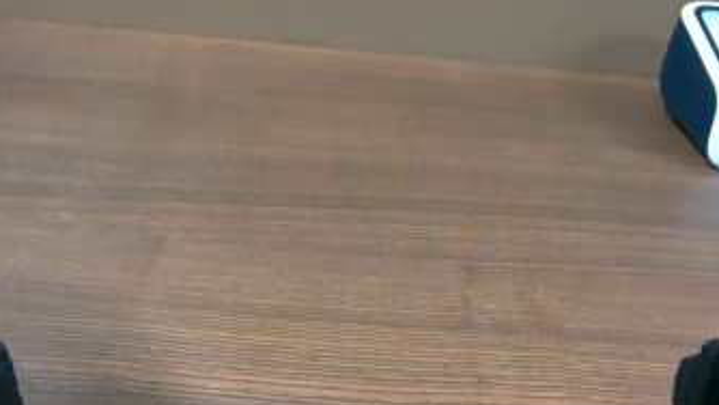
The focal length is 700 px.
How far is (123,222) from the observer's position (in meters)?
0.392

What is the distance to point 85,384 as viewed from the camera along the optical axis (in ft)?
0.993

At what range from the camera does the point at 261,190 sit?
43.0 cm

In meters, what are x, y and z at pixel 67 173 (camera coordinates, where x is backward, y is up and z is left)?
(-0.424, 0.018, 0.177)

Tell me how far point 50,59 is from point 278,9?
0.190 meters

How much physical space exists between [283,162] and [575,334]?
20.8 cm

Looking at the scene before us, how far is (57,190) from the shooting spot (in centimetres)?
41.0

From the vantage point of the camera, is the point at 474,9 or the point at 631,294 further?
the point at 474,9

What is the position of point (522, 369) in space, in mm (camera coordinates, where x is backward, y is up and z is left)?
(-335, -77, -76)

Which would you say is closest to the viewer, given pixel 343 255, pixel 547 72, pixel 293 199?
pixel 343 255

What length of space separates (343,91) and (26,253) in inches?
10.49

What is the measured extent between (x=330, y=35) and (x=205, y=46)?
0.357ft

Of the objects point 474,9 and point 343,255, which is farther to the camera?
point 474,9

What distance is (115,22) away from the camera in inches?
23.73

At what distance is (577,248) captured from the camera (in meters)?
0.412

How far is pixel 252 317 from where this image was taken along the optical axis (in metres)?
0.344

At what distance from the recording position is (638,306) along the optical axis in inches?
14.86

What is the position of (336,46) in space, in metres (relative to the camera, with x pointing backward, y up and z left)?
(-0.614, 0.139, 0.020)

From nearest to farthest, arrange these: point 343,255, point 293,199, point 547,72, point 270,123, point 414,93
1. point 343,255
2. point 293,199
3. point 270,123
4. point 414,93
5. point 547,72

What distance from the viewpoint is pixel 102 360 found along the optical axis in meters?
0.314

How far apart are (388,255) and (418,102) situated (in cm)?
18.8

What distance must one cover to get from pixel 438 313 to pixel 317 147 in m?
0.163

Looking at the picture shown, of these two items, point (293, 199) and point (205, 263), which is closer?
point (205, 263)
